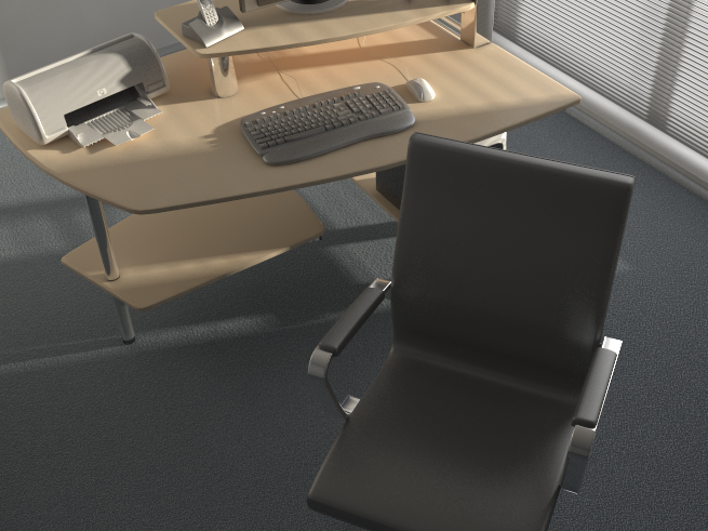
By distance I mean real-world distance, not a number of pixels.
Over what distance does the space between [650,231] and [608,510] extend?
1.23 m

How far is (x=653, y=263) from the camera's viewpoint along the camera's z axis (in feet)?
10.9

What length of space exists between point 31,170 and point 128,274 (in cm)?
118

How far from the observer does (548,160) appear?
2025 millimetres

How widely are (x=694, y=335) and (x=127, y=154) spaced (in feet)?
6.05

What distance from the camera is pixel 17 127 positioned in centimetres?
277

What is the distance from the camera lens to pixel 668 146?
3.77 metres

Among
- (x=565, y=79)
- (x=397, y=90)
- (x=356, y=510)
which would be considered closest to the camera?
(x=356, y=510)

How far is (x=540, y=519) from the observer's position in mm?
1948

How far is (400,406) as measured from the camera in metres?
2.21

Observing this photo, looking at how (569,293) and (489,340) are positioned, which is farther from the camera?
(489,340)

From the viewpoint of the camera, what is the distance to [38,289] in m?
3.33

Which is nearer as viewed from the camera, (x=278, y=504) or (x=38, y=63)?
(x=278, y=504)

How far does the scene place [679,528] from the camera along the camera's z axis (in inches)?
100

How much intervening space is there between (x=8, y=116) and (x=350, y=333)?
4.61 feet

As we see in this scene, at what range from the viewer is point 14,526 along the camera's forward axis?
261 centimetres

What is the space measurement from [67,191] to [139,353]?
0.98 meters

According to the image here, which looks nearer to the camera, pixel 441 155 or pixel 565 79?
pixel 441 155

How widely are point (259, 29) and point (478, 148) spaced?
3.44 feet

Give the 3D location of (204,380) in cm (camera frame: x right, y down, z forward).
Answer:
(-47, 36, 299)

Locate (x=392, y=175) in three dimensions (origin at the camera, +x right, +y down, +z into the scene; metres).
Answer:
(0.13, -0.31, 3.32)

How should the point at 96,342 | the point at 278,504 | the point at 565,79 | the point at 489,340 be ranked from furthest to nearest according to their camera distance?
the point at 565,79, the point at 96,342, the point at 278,504, the point at 489,340

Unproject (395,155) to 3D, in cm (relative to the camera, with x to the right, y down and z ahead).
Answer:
(11, -30, 260)
